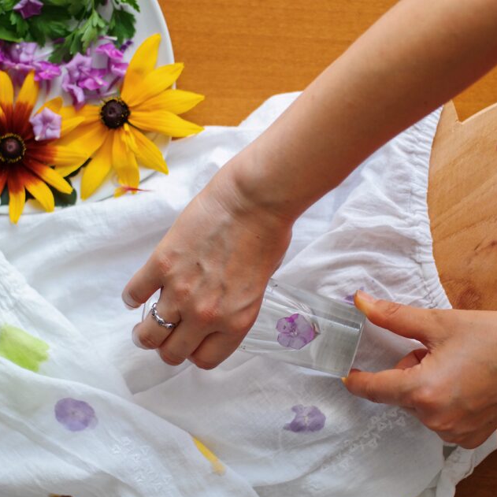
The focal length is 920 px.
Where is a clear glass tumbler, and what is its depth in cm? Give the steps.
Pixel: (302, 329)
Edges: (149, 300), (360, 340)
Size in pixels = sqrt((360 - 149)**2 + (340 - 300)**2) = 215 px
Physical size ~ 13.4 cm
Distance = focal length * physical size / size in pixels = 920 * 13.4 / 215 = 57.3 cm
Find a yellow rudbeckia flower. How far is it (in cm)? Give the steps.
Pixel: (131, 123)
Edges: (81, 197), (179, 63)
Size in pixels = sqrt((179 - 81)**2 + (197 - 63)**2) = 166 px
Physical size ~ 10.9 cm
Distance = focal length * physical size / size in pixels = 920 * 10.9 / 166 = 60.4 cm
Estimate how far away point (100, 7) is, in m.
0.60
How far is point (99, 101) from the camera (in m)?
0.60
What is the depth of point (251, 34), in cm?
62.7
